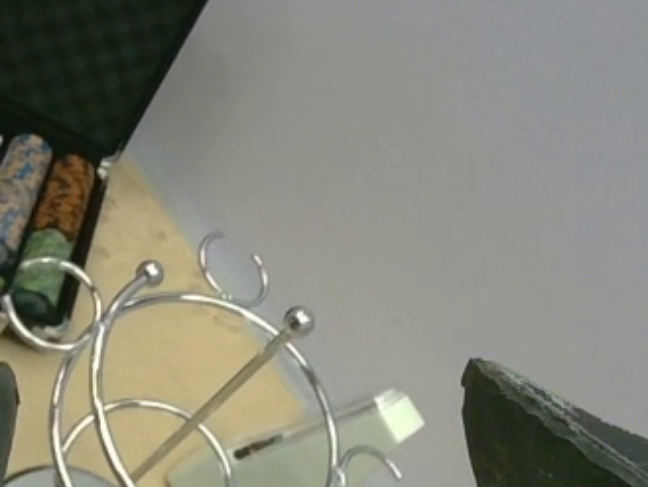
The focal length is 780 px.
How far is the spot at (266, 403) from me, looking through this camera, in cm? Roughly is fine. 73 centimetres.
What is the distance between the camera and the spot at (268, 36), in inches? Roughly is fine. 30 inches.
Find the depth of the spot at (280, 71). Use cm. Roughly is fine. 75 centimetres.
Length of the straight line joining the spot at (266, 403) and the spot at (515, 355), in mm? 231 millimetres.
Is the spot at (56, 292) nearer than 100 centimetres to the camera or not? Yes.
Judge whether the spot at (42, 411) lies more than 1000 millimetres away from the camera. No.
